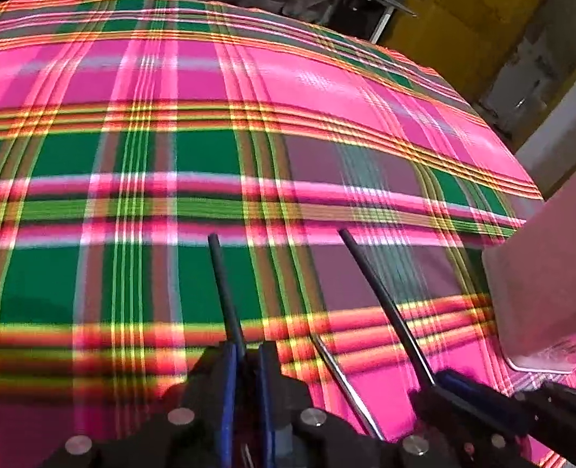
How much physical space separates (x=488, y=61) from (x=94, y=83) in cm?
199.5

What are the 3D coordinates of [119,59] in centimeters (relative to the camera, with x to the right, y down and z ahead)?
(-12.1, -13.7, 20.5)

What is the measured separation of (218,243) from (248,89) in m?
0.13

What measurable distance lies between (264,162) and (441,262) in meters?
0.13

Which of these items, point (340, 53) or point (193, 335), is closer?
point (193, 335)

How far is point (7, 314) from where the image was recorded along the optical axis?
0.09 metres

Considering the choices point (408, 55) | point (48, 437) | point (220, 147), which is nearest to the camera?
point (48, 437)

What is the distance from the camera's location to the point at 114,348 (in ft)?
0.34

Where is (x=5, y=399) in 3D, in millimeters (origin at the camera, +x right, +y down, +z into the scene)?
(-99, 57, 75)

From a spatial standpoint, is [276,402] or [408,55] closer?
[276,402]

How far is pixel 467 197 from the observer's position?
0.861ft

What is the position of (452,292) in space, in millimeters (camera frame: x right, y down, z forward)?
(103, 33, 187)

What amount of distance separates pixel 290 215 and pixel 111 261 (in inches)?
3.51

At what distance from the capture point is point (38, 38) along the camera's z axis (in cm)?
20.3

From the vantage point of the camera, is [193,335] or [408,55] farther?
[408,55]

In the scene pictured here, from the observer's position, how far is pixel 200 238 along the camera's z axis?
14.3 centimetres

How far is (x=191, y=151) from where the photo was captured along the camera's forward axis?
0.17 metres

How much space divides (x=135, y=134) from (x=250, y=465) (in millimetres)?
168

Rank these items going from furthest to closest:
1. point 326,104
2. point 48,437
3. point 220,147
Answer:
point 326,104 > point 220,147 > point 48,437

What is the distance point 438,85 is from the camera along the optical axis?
465 mm

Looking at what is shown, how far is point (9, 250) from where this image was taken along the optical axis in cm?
10.5

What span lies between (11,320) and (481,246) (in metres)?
0.30

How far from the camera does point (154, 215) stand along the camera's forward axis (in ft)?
0.46
